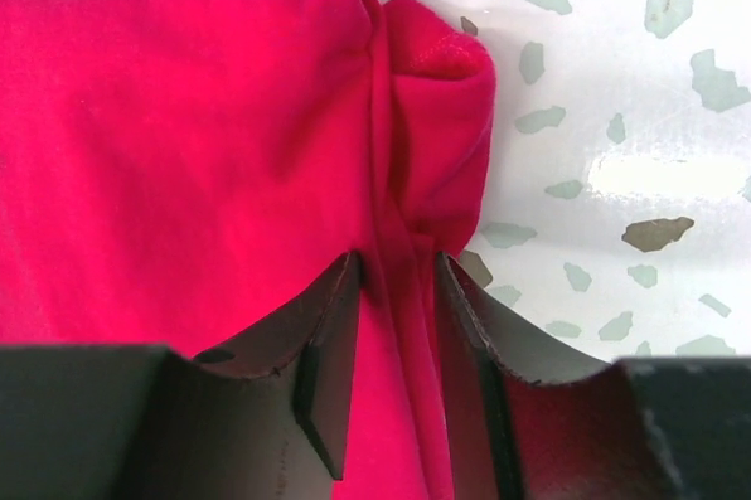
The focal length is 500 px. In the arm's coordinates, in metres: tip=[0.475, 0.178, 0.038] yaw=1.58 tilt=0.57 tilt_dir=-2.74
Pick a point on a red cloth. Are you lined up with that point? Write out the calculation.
Red cloth: pixel (194, 137)
Spot straight below the gripper: (396, 262)
Offset right in the picture ≈ -0.058 m
Offset up in the picture ≈ 0.038 m
Picture right, in the arm's axes = (cos(yaw), sin(yaw)) = (cos(1.58), sin(1.58)) = (-0.009, 1.000)
Picture up, in the arm's axes = (-sin(yaw), cos(yaw)) = (-1.000, -0.009)
Move = offset right · picture right + offset up · picture up = -0.058 · (-0.009, 1.000) + 0.038 · (-1.000, -0.009) = (-0.037, -0.058) m
Goal = tip + move = (0.475, 0.178) + (-0.037, -0.058) = (0.438, 0.120) m
Length of the move = √((-0.037)² + (-0.058)²) = 0.069 m
Lined up (within 0.02 m)? 0.069 ≥ 0.02, so no
